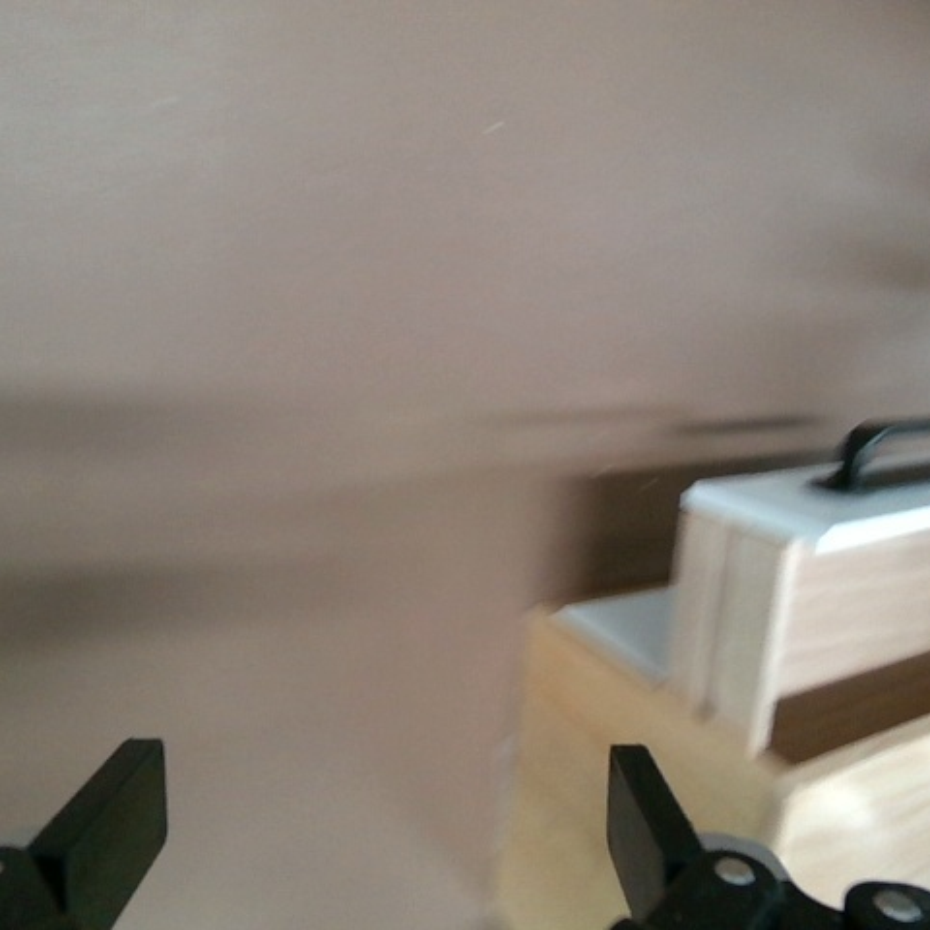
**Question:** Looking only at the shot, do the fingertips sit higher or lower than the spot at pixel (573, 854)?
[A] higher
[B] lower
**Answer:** A

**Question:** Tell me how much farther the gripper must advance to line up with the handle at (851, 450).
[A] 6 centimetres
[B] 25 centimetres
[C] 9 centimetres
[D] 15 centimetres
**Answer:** B

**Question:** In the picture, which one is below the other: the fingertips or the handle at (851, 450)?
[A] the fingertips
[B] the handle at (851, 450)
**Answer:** A

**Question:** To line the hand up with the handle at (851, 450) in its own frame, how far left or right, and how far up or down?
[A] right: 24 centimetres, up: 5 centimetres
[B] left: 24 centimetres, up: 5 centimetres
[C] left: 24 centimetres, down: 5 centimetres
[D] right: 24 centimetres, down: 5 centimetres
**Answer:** A

